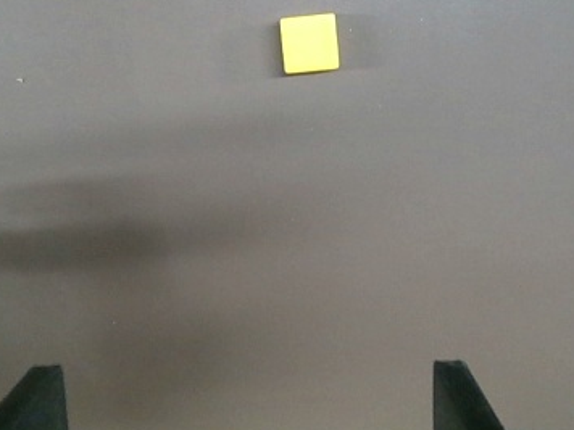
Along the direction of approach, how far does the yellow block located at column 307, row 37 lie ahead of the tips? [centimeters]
42 cm

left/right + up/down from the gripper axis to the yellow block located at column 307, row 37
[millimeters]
29 mm right / 110 mm up

